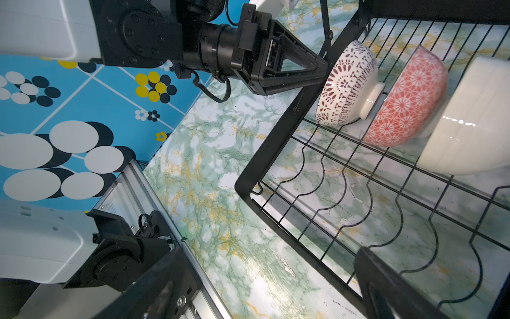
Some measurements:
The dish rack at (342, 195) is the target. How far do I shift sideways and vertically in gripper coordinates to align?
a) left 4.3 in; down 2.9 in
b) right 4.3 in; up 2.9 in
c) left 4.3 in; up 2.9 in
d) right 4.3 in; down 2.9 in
d) right 4.3 in; down 2.9 in

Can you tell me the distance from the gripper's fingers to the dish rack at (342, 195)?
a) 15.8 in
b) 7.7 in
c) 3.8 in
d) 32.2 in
b) 7.7 in

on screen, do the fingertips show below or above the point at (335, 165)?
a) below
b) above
a) below

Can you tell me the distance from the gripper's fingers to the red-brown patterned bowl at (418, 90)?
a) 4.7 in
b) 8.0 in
b) 8.0 in

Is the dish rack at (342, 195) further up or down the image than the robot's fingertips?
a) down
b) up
b) up

